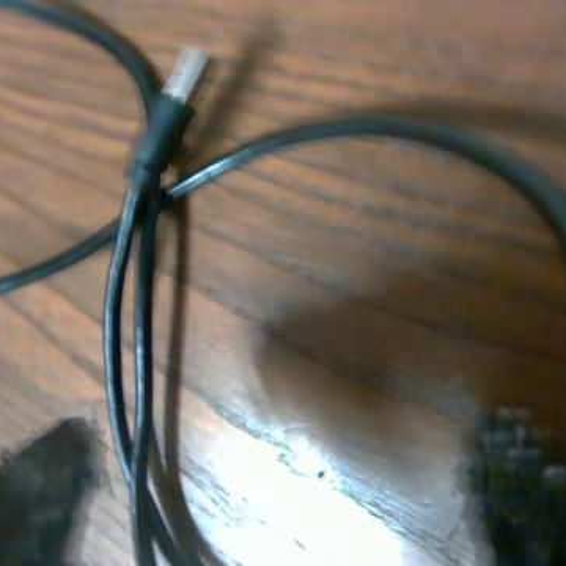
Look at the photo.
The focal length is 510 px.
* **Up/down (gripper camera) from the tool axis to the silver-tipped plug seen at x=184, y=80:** up
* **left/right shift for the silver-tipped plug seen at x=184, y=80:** 0.023m left
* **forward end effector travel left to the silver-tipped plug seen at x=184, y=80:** 0.073m
